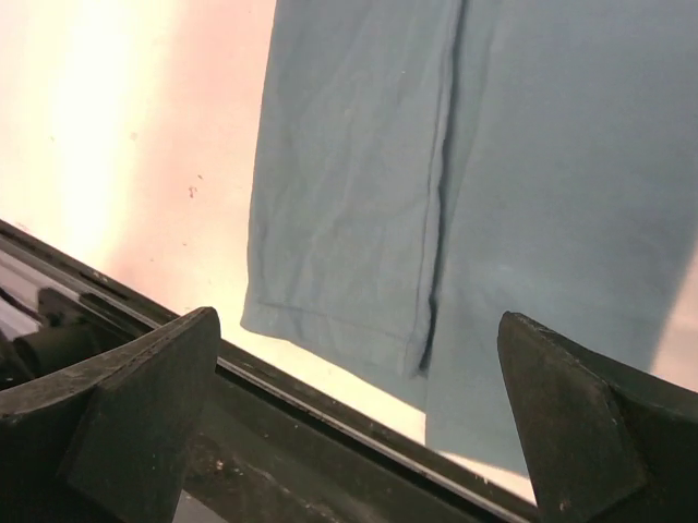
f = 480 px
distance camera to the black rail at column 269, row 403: 360 millimeters
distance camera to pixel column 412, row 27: 259 millimeters
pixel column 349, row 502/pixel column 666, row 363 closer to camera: pixel column 666, row 363
